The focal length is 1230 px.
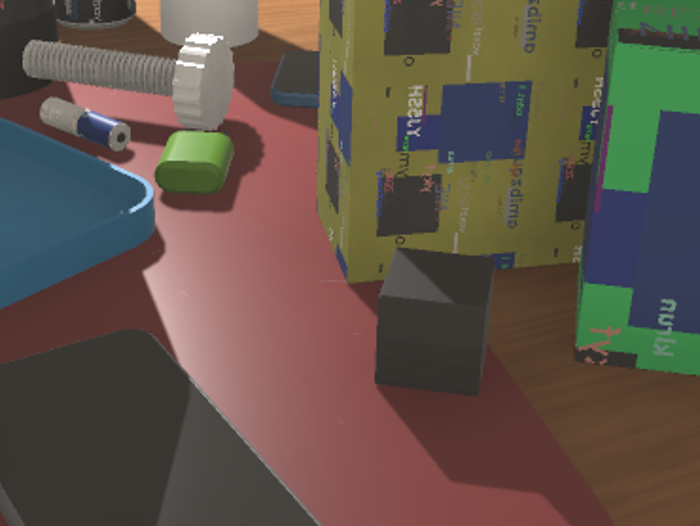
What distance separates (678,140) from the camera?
410mm

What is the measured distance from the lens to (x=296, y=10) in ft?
2.688

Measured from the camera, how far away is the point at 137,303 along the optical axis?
19.13 inches

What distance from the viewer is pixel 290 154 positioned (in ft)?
2.008

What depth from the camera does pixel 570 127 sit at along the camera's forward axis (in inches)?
19.23

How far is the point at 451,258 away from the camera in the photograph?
447 mm

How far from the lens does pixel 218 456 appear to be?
391 millimetres

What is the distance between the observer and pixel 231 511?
1.211 feet
